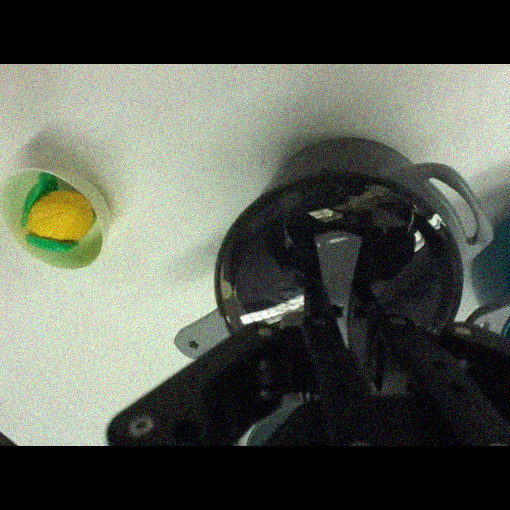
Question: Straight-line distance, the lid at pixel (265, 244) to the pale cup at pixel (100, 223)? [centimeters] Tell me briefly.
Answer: approx 14.5 cm

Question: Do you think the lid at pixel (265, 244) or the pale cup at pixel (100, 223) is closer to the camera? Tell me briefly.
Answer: The lid.

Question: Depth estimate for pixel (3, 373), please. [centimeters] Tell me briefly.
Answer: I'd estimate 47.4 cm.

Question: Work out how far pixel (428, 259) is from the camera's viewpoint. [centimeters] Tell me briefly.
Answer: 17.2 cm or so.

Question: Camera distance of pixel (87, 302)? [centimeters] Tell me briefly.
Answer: About 37.4 cm.

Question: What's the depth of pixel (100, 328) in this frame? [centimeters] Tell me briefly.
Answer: Looks like 39.0 cm.

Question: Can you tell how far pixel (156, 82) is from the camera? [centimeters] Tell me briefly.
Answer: The depth is 25.1 cm.

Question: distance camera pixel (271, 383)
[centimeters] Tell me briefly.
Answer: 12.2 cm or so.

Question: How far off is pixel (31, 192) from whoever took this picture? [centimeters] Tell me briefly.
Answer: Its depth is about 26.7 cm.

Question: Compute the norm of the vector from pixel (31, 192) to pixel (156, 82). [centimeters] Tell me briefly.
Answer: I'd say 11.2 cm.

